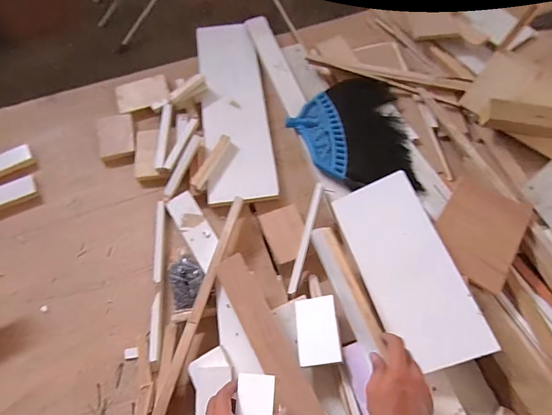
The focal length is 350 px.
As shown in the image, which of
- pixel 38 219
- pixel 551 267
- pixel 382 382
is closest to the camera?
pixel 382 382

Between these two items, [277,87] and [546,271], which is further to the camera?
[277,87]

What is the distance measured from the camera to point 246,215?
29.11 inches

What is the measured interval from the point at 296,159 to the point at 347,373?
0.439 m

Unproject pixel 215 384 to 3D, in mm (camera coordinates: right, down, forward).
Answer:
(-94, 277, 554)

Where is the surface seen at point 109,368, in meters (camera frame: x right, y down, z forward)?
(-0.289, 0.279, 0.615)

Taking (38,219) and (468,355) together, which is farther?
(38,219)

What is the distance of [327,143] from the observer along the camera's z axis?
2.442ft

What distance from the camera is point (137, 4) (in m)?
1.764

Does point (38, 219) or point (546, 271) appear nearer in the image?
point (546, 271)

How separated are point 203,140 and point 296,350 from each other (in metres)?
0.473

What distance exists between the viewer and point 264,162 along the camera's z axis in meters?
0.773

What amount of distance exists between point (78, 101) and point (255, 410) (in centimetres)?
75.9

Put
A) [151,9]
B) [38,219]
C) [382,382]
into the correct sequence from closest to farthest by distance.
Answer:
[382,382] < [38,219] < [151,9]

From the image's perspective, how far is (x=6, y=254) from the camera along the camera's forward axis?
2.228 ft

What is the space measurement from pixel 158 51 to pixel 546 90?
5.676 feet

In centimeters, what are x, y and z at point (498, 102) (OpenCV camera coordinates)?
(46.2, -21.9, 73.7)

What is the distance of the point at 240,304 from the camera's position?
618 millimetres

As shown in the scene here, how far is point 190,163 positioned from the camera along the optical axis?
2.486 ft

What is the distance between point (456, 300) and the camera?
56.4 centimetres

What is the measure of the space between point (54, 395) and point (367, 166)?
70.7 cm

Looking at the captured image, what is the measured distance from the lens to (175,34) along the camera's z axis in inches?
73.45

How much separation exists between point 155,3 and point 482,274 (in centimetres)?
190.6
